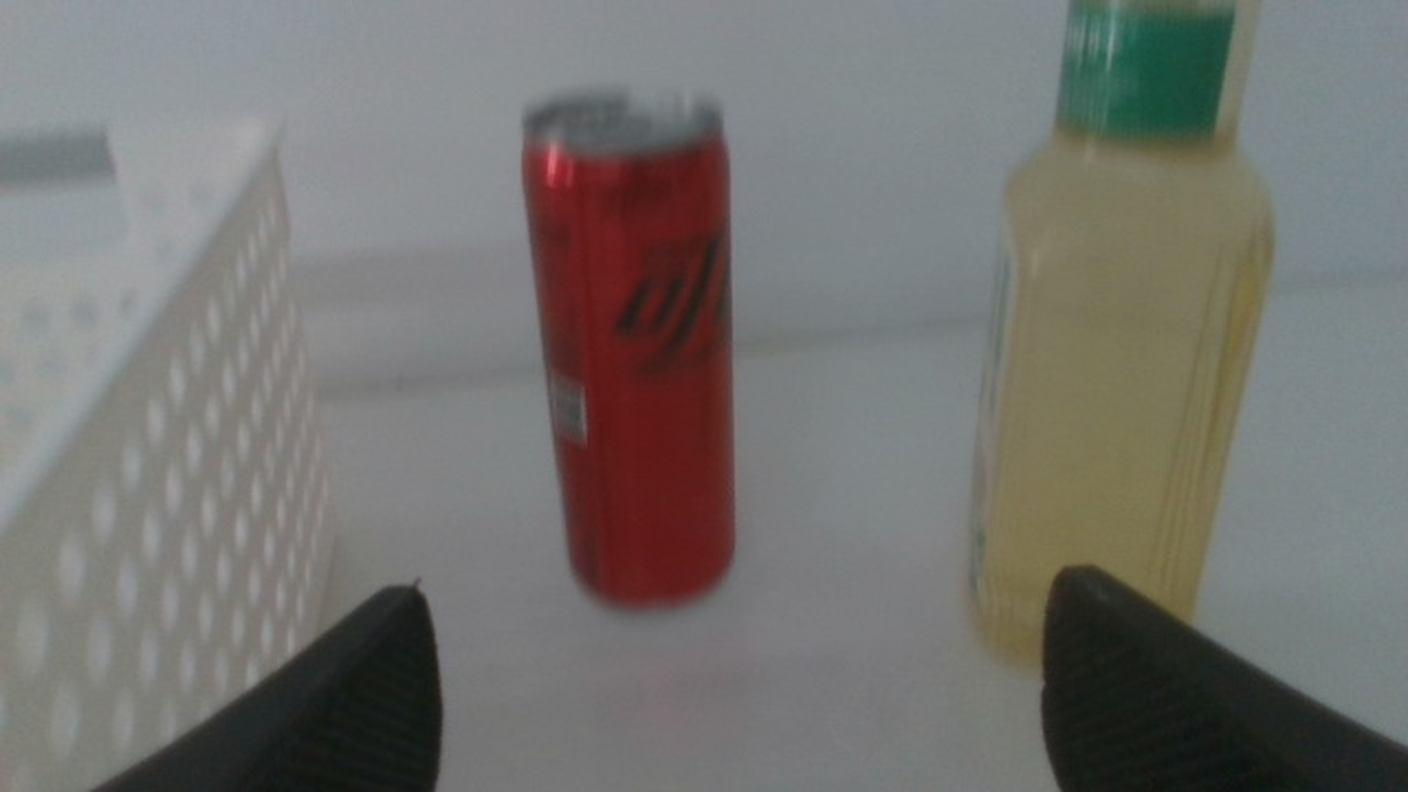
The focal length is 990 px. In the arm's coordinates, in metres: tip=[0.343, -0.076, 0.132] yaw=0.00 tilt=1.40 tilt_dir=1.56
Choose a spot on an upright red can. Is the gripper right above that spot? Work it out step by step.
Upright red can: at (632, 348)
Going straight down, the gripper lands: below the image
Error right in the image ≈ -0.022 m
Error up in the image ≈ 0.152 m
Image right, in the arm's axes = (cos(yaw), sin(yaw)) = (cos(0.00), sin(0.00)) = (1.000, 0.000)
Image up, in the arm's axes = (-sin(yaw), cos(yaw)) = (0.000, 1.000)
Move = error right · image right + error up · image up = -0.022 · (1.000, 0.000) + 0.152 · (0.000, 1.000) = (-0.022, 0.152) m
Target = tip + move = (0.343, -0.076) + (-0.022, 0.152) = (0.321, 0.076) m
Distance to move = √((-0.022)² + 0.152²) = 0.154 m
Lined up (within 0.02 m)? 0.154 ≥ 0.02, so no
